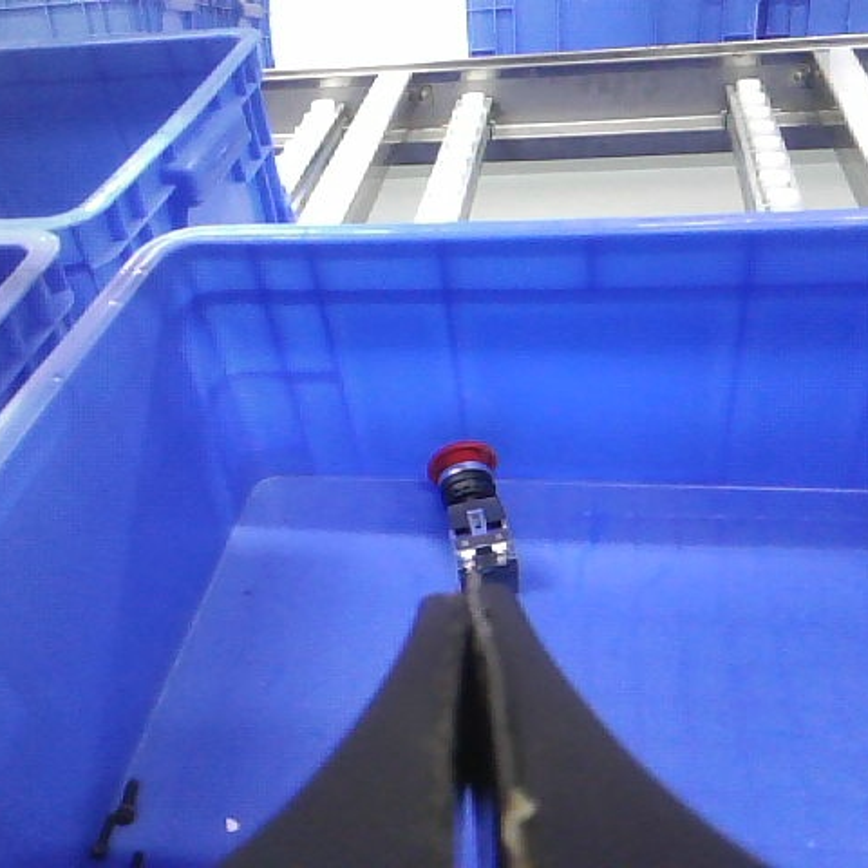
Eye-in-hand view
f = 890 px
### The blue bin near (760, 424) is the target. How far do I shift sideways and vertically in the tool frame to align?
right: 0.152 m; down: 0.095 m

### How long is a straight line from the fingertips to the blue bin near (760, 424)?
0.375 m

